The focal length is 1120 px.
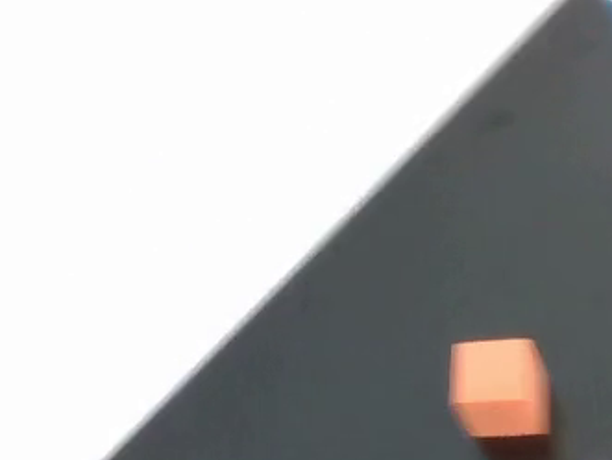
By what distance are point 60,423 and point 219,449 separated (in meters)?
0.090

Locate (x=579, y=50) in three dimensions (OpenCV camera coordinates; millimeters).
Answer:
(185, -122, 755)

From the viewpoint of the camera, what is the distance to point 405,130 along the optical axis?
2.431ft

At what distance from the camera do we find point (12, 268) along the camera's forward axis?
0.577 metres

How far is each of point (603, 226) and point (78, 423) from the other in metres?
0.323

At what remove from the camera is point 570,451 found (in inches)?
22.25

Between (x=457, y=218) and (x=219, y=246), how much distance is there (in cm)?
14.9

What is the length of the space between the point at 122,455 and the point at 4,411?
8.8 cm

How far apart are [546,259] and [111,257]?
9.74 inches

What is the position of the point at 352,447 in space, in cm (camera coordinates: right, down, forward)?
(2.5, 11.9, 61.5)

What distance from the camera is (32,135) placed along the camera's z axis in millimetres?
552

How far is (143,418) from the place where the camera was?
684 millimetres

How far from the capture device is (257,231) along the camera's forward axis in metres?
0.685

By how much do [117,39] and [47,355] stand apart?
178 mm

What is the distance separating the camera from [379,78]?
70.2cm

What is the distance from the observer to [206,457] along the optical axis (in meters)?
0.649

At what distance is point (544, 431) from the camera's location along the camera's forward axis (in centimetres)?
57.6

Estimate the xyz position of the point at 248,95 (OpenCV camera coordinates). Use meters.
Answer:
(-0.032, -0.076, 0.635)
